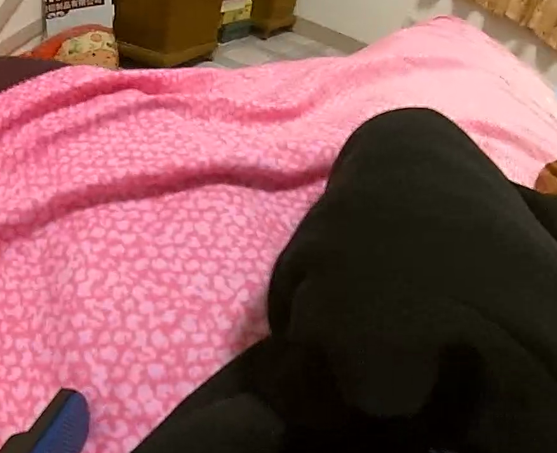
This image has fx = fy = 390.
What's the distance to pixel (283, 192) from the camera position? Somewhere near 195 millimeters.
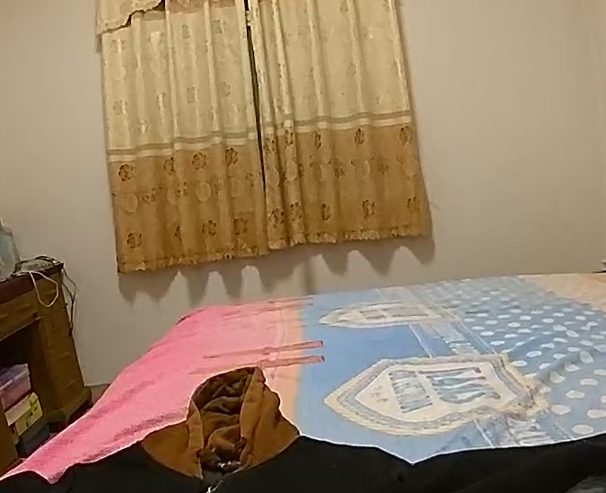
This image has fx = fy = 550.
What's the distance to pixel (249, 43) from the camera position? Somewhere near 2413 millimeters.
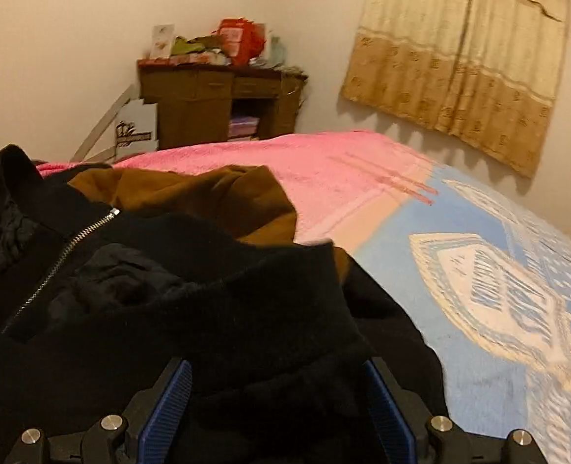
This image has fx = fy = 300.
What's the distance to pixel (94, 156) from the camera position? Somewhere near 1605 millimeters.
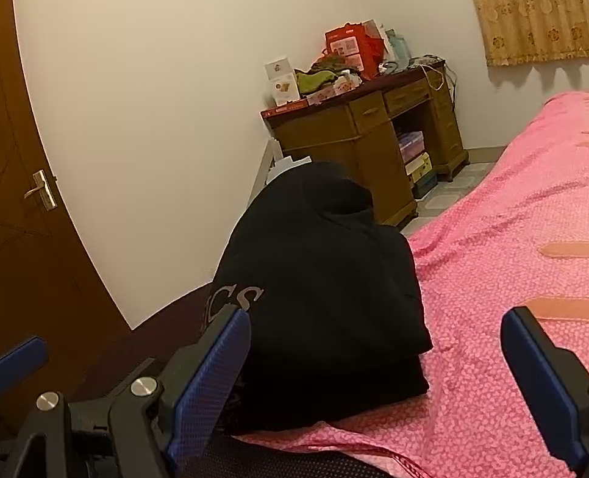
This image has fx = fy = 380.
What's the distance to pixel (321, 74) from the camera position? Somewhere near 1803 millimeters.
